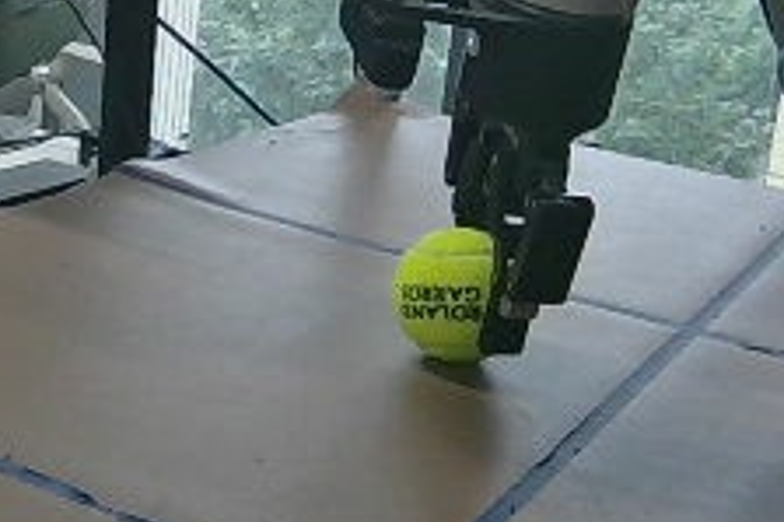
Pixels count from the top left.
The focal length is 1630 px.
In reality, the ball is 4.6 cm wide.
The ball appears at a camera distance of 80.4 cm.
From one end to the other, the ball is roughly 6.6 cm.
